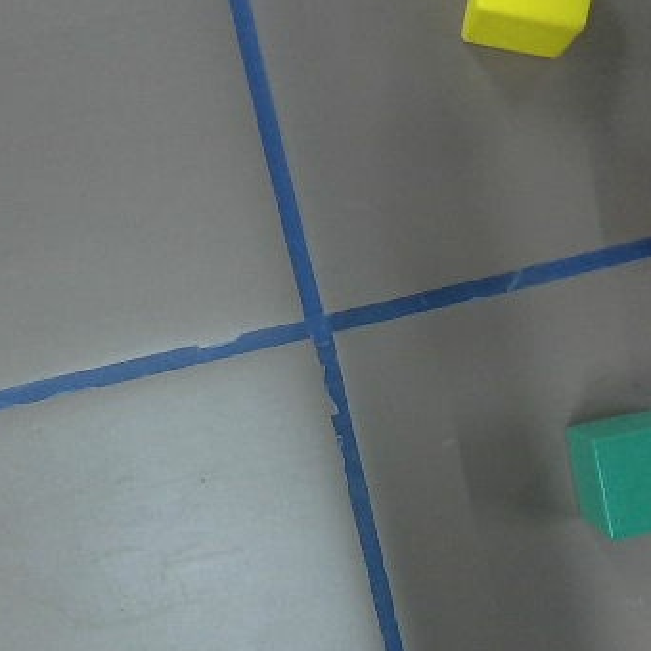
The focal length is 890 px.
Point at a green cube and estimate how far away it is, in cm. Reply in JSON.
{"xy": [636, 468], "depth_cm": 41.3}
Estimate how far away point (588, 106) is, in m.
0.444
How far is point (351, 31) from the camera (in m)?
0.439
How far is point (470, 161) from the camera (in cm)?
44.7
